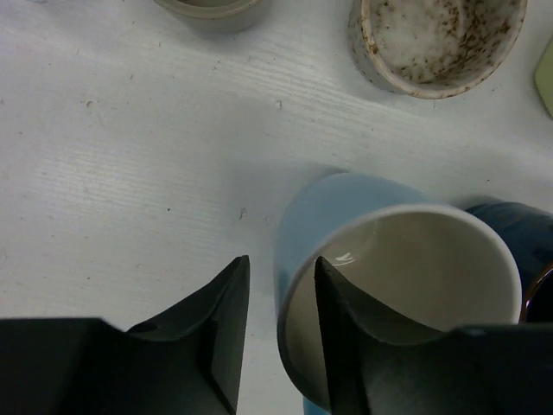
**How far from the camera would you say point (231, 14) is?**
126 mm.

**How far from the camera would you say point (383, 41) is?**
173 mm.

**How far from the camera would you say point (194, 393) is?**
65 mm.

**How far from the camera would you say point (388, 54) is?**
176 mm.

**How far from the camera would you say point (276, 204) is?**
201 mm.

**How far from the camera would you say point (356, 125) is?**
191 mm.

